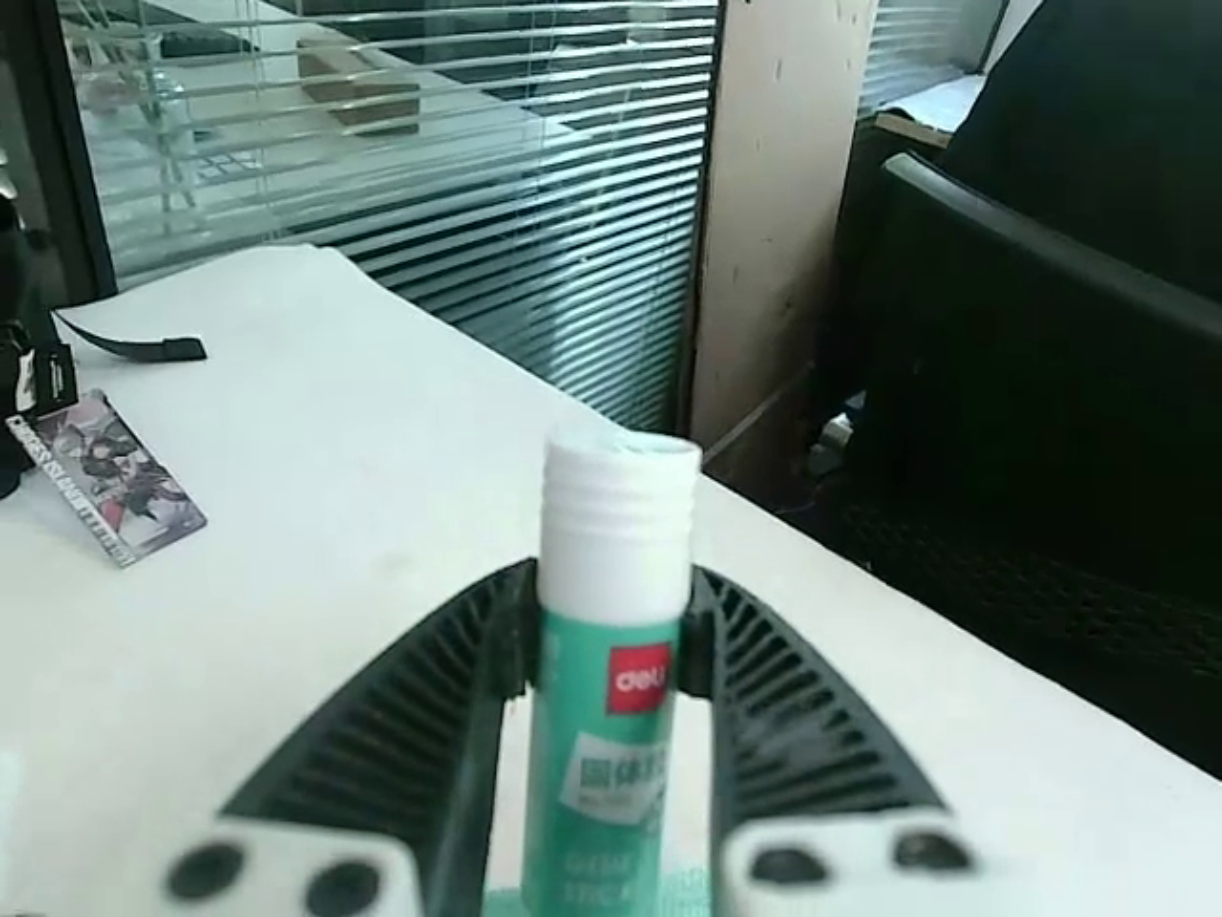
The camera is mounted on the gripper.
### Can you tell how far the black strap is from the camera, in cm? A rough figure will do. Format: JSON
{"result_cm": 55}

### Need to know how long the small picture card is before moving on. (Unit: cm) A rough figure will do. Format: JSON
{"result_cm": 9}

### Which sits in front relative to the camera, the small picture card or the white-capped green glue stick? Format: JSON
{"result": "white-capped green glue stick"}

